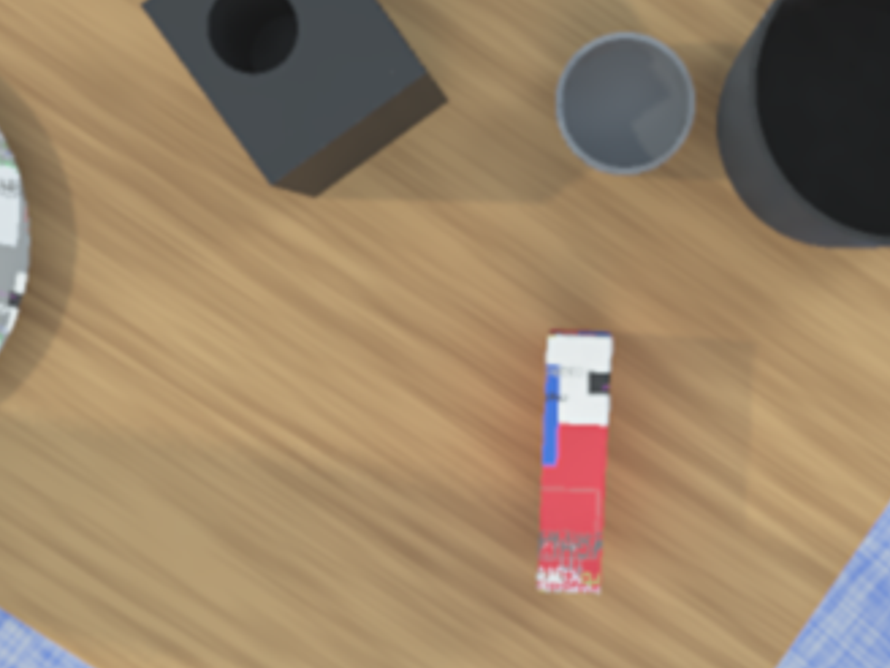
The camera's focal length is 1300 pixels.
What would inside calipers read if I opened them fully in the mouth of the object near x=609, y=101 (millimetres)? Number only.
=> 41
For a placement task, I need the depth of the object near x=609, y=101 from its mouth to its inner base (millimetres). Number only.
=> 18
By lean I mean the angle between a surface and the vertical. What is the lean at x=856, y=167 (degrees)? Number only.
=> 90
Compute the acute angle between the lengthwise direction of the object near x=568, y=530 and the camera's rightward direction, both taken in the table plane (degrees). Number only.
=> 88
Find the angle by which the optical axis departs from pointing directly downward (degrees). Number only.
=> 7
